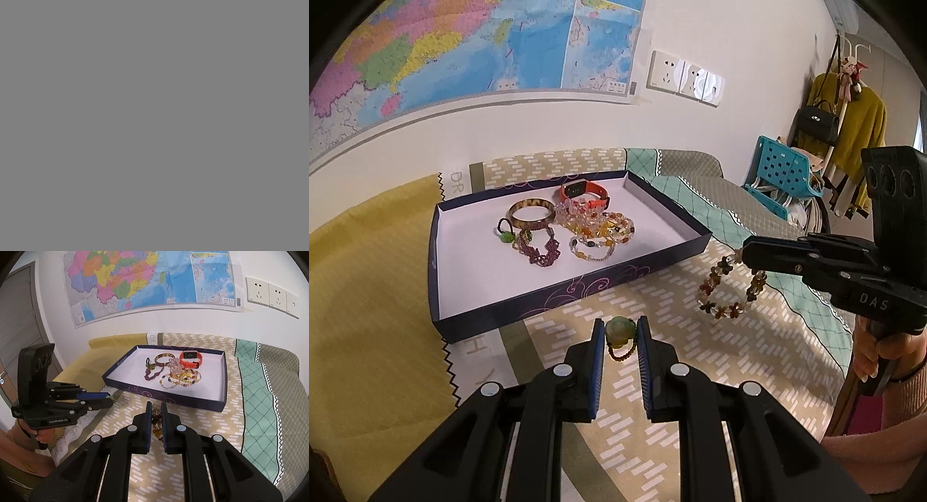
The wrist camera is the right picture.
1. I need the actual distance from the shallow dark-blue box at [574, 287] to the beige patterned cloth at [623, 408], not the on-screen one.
Around 102mm.
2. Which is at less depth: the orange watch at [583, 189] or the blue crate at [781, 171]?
The orange watch is nearer the lens.
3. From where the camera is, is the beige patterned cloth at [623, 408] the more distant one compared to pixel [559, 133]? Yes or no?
No.
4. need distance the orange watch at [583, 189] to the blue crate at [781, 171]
About 775mm.
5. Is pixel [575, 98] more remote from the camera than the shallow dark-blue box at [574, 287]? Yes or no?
Yes.
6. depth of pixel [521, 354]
159mm or so.
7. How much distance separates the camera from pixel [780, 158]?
Pixel [780, 158] sits about 655mm away.
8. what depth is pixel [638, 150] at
451mm from the camera.
